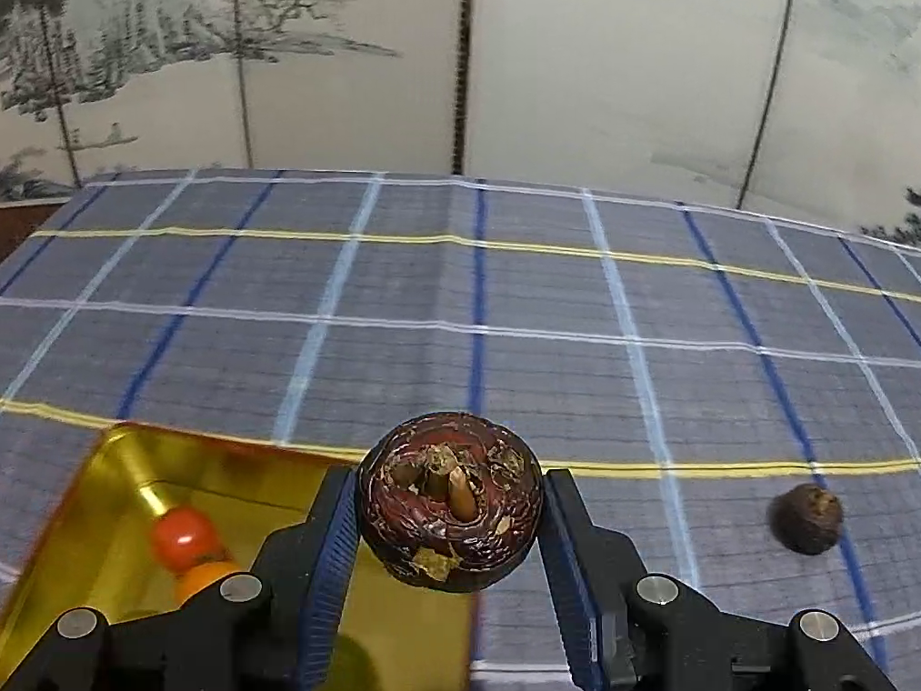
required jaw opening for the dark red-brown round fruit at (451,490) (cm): 3.6
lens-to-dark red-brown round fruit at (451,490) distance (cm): 10.1
